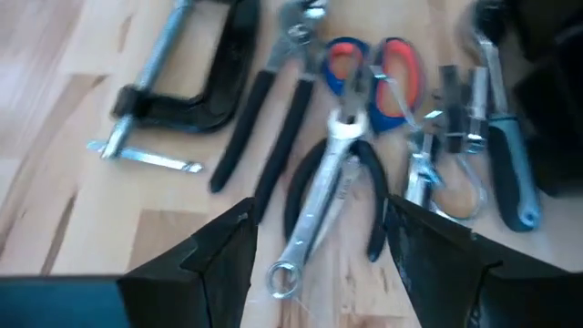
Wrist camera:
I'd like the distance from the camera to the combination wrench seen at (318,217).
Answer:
187 millimetres
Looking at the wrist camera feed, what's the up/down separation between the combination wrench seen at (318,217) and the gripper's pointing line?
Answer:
43 millimetres down
